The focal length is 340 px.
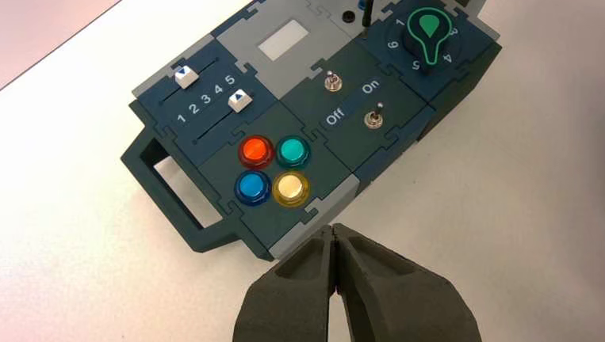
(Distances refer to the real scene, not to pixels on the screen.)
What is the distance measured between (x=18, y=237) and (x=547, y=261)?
58.6 cm

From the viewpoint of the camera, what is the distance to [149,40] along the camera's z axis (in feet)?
1.52

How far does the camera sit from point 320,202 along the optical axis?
0.30 meters

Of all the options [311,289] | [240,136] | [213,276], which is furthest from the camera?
[213,276]

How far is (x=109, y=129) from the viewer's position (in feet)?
1.40

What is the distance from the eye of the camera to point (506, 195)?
1.239 feet

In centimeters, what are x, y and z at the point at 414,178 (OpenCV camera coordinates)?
(12.8, 0.9, 38.9)

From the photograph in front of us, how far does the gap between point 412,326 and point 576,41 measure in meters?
0.53

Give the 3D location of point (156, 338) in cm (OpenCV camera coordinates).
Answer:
(-15.1, 17.5, 35.3)

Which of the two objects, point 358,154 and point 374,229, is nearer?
point 358,154

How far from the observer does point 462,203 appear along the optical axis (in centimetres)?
37.8

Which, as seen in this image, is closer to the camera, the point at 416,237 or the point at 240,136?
the point at 240,136

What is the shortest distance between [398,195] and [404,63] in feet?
0.47

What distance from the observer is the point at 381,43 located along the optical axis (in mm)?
343

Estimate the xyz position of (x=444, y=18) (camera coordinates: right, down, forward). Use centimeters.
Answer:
(13.4, -14.4, 32.3)

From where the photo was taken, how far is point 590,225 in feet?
1.19

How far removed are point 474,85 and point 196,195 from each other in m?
0.34

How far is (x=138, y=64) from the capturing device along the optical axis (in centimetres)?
45.4

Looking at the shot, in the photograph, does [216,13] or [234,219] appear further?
[216,13]

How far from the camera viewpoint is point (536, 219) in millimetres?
368

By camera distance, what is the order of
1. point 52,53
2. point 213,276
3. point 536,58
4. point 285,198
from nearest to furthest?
point 285,198
point 213,276
point 536,58
point 52,53

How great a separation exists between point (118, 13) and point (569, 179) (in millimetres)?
610

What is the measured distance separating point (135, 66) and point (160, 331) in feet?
1.07
